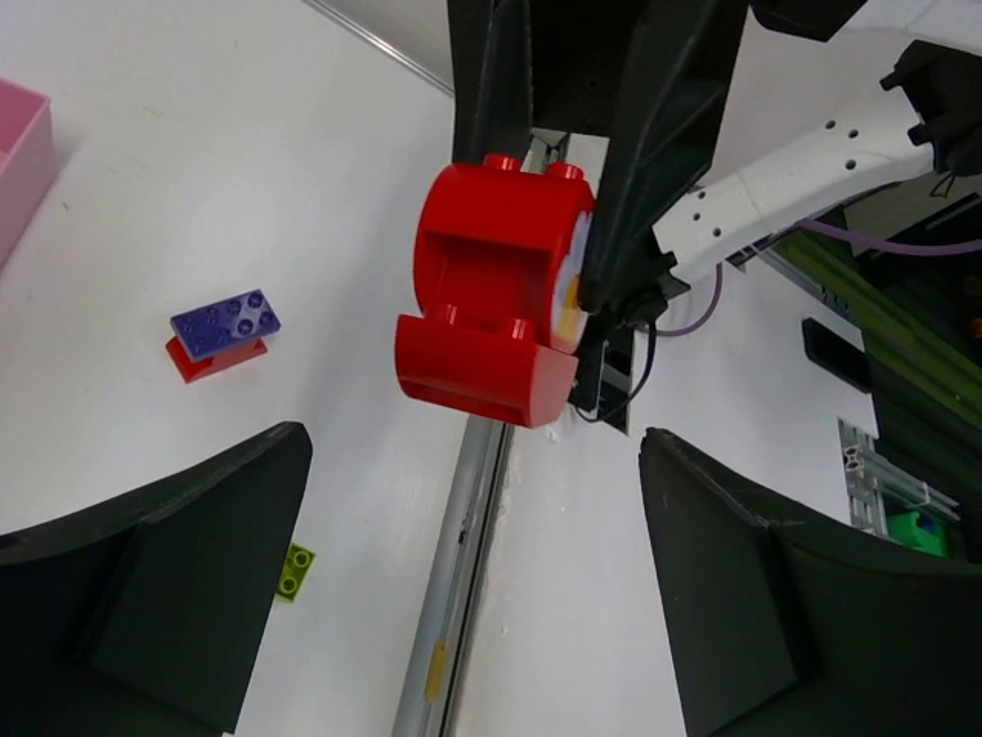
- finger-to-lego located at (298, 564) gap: 30 centimetres
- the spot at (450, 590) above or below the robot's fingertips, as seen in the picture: Below
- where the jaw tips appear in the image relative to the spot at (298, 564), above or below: Above
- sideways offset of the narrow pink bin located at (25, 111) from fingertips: Left: 30 centimetres
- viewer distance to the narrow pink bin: 38 centimetres
